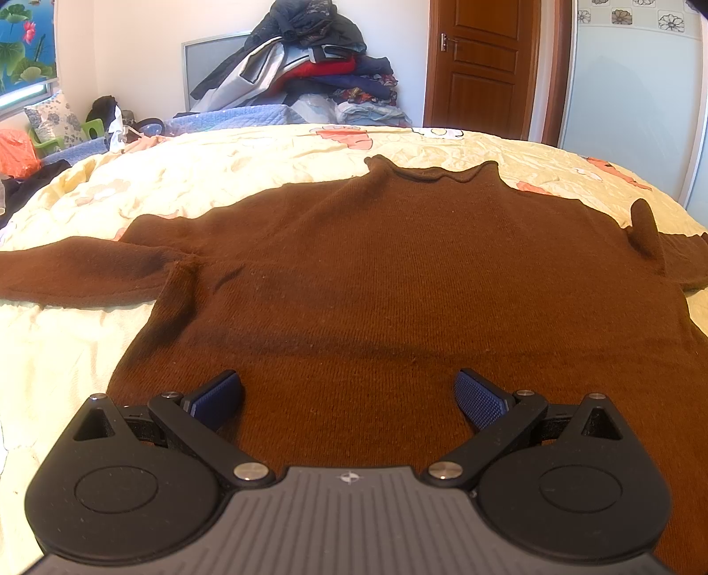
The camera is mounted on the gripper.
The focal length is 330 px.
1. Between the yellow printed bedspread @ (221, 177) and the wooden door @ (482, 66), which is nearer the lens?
the yellow printed bedspread
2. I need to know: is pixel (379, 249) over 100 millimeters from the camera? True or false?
true
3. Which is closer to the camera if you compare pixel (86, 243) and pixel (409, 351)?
pixel (409, 351)
